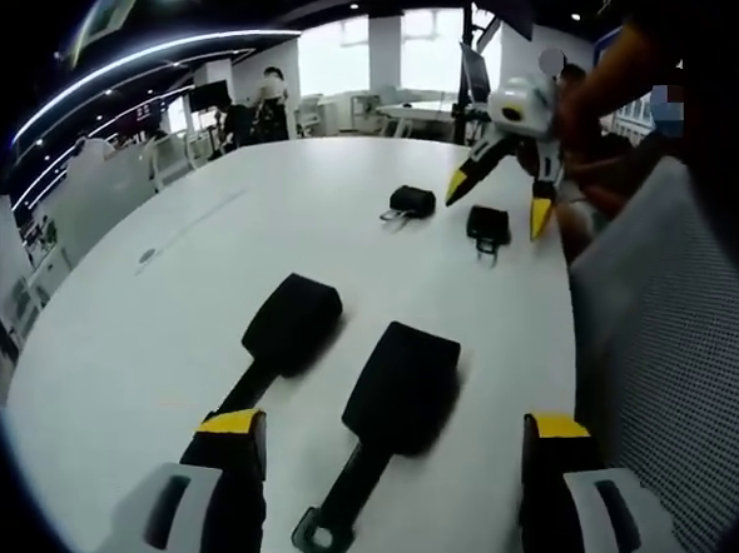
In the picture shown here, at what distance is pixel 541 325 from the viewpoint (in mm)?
186

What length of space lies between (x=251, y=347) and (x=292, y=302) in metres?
0.04

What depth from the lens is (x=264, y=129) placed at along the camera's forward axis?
2.27m

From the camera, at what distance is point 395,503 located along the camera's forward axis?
0.351 ft

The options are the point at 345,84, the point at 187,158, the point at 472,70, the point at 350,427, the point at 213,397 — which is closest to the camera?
the point at 350,427

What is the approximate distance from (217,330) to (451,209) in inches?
12.10

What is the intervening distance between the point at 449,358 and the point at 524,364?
71 millimetres

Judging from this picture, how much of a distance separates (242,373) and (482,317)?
19.5 centimetres

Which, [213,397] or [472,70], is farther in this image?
[472,70]

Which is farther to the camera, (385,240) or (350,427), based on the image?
(385,240)

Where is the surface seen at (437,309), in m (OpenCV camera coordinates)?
(0.055, 0.027, 0.210)

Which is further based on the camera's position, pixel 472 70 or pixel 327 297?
pixel 472 70

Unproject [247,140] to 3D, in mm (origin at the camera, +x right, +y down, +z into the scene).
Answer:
(-1247, -1361, 2217)

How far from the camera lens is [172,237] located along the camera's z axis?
347 millimetres

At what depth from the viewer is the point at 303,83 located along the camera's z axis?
3990 mm

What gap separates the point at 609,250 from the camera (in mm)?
185

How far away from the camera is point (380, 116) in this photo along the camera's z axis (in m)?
3.71

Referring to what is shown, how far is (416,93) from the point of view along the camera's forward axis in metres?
3.39

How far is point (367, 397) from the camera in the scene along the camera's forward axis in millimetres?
135

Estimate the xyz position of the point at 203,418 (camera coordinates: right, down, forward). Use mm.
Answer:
(-124, 102, 146)

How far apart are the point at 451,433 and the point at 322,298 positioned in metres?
0.13

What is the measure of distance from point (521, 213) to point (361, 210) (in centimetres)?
22.6

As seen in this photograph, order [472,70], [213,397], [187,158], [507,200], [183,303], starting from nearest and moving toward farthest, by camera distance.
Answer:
[213,397], [183,303], [507,200], [472,70], [187,158]
